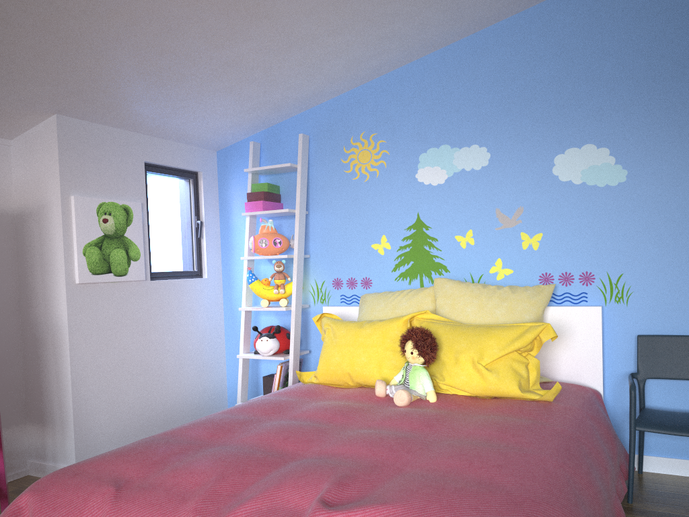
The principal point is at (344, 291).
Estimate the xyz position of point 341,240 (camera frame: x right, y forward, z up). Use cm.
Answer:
(-2, 360, 31)

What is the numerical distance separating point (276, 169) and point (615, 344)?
214 centimetres

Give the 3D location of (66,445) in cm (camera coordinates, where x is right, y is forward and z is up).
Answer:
(-141, 302, -78)

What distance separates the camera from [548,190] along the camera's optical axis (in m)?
3.03

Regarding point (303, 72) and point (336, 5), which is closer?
point (336, 5)

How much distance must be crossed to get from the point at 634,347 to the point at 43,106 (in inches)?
120

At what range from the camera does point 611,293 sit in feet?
9.59

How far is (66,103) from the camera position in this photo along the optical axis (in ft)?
9.34

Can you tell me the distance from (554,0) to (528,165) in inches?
32.0

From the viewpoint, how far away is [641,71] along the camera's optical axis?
2811 millimetres

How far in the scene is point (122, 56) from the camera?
8.40 ft

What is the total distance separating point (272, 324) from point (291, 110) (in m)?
1.34

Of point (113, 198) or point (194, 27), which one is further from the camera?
point (113, 198)

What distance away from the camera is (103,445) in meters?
3.15

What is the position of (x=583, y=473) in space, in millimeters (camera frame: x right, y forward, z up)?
(767, 1917, -586)

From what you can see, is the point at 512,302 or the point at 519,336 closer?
the point at 519,336

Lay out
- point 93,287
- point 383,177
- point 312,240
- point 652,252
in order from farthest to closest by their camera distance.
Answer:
point 312,240, point 383,177, point 93,287, point 652,252

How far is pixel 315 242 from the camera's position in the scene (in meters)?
3.68

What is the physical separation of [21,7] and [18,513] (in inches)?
66.5

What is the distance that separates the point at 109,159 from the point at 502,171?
2.10 metres

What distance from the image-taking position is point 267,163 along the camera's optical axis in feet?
12.5

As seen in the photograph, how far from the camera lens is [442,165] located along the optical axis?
10.8ft

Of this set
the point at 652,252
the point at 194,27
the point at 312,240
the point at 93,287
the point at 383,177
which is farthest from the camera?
the point at 312,240
